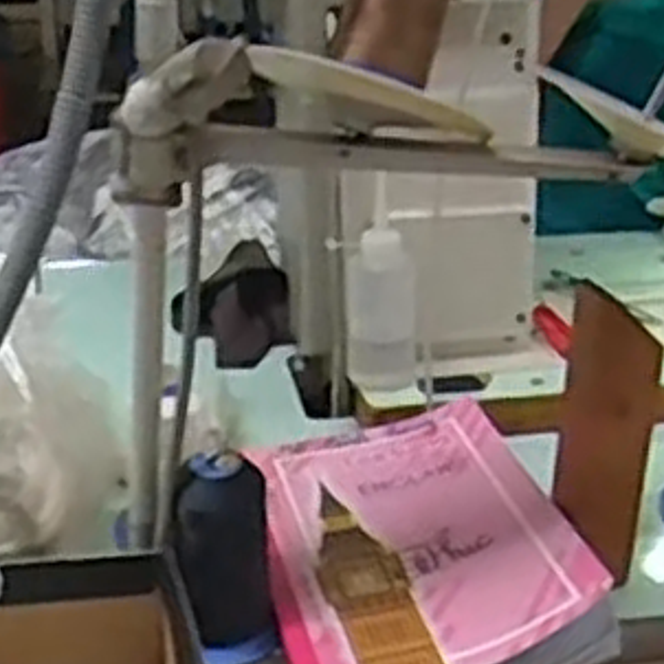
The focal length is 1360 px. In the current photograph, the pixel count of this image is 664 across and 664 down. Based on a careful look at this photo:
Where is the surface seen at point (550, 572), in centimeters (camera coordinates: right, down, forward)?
(11.3, 12.5, 70.4)

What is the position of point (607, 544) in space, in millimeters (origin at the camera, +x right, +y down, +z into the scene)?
(148, 114, 729)

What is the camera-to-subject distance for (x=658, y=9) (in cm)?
118.2

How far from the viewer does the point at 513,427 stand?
0.909 meters

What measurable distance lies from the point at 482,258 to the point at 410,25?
0.323 meters

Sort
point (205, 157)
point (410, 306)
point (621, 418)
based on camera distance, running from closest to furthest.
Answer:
point (205, 157) < point (621, 418) < point (410, 306)

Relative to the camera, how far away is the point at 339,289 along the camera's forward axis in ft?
3.003

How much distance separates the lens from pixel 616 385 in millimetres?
707

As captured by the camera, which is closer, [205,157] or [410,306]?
[205,157]

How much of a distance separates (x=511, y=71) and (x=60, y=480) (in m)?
0.421

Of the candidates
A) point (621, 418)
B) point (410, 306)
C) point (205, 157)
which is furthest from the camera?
point (410, 306)

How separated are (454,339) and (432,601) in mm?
284

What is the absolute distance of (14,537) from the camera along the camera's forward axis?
672 mm

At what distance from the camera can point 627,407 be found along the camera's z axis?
2.335 feet

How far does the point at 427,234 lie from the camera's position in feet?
2.998

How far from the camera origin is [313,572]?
2.433 feet

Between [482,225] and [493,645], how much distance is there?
34.0 centimetres

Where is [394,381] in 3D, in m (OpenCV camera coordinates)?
(0.042, 0.034, 0.916)

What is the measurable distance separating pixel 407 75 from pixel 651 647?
0.346 metres

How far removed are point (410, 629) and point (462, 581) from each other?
0.136 ft

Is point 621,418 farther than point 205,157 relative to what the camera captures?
Yes

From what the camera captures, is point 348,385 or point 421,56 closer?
point 421,56

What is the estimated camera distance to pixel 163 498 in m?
0.679
